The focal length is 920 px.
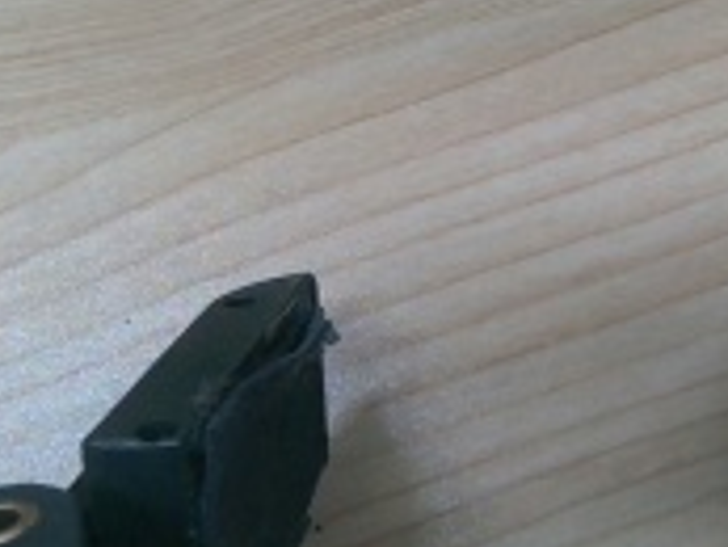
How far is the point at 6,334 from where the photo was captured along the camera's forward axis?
0.411ft

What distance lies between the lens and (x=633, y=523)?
3.98 inches

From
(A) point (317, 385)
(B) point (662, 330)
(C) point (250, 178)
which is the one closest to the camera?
(A) point (317, 385)

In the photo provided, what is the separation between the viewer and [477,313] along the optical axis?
0.118 m

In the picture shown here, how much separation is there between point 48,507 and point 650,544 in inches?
2.52

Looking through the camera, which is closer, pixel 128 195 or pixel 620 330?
pixel 620 330

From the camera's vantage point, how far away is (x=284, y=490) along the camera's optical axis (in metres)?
0.083

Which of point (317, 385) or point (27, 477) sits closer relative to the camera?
point (317, 385)

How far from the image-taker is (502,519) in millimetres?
104

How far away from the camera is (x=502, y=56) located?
0.456 ft

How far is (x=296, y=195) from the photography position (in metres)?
0.130

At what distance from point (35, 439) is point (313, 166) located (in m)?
0.050

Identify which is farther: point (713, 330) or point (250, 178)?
point (250, 178)

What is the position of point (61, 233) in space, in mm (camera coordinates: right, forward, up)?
(-40, 132, 5)

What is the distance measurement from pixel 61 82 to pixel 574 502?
9.9 centimetres

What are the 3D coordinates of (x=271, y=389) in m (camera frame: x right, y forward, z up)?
(-0.008, 0.081, -0.010)

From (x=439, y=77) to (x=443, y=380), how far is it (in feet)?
0.162

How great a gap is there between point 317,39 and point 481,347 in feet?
0.193

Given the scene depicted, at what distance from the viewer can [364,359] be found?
0.116 m

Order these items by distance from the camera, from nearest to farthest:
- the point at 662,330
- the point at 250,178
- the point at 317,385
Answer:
the point at 317,385 < the point at 662,330 < the point at 250,178

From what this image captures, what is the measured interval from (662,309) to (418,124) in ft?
0.148

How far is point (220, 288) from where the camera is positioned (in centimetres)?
12.4

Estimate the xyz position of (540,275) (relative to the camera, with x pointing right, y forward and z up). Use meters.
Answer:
(0.024, 0.119, 0.000)
